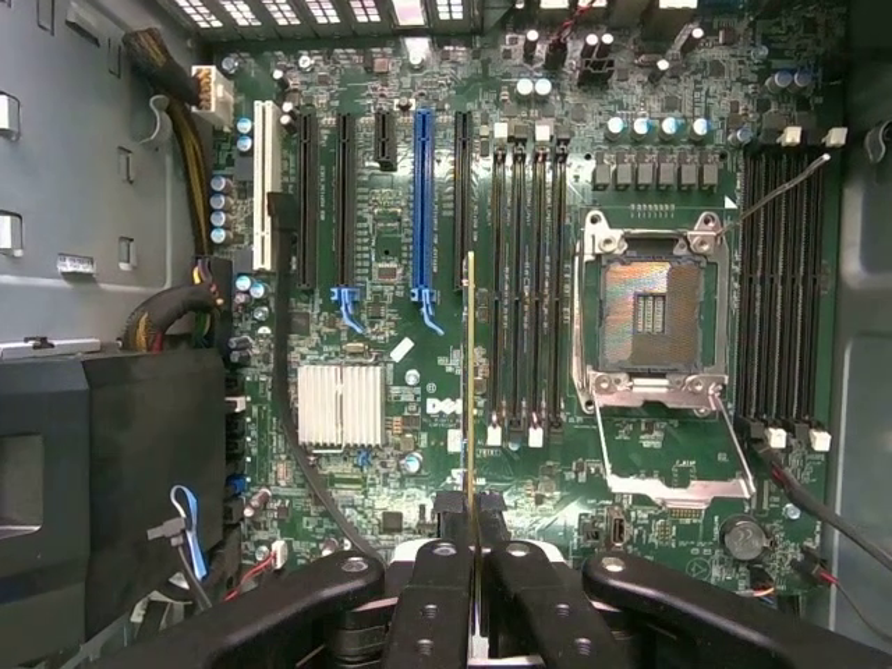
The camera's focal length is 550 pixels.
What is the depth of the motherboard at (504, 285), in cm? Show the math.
Physical size ≈ 30.4 cm
Endpoints: (237, 274), (832, 300)
Size in the image = √((832 - 237)² + (300 - 274)²) = 596 px
Depth = focal length × physical size / size in the image = 550 × 30.4 / 596 = 28.1 cm
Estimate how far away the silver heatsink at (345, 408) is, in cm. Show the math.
Physical size ≈ 4.5 cm
Endpoints: (297, 408), (383, 408)
Size in the image = 383 - 297 = 86 px
Depth = focal length × physical size / size in the image = 550 × 4.5 / 86 = 28.8 cm
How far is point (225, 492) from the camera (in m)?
0.29
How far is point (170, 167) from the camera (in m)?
0.27
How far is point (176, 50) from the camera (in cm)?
27.1
